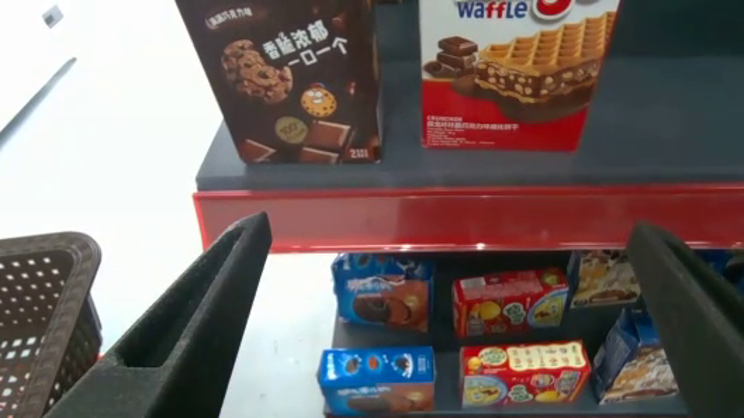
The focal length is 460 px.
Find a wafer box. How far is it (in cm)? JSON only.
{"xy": [514, 54], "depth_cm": 23.3}
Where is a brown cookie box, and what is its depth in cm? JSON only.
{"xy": [289, 57], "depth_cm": 22.9}
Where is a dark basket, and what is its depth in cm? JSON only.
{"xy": [28, 315], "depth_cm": 34.9}
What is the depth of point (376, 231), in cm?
28.6
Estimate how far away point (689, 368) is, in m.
0.100
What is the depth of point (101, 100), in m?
1.645
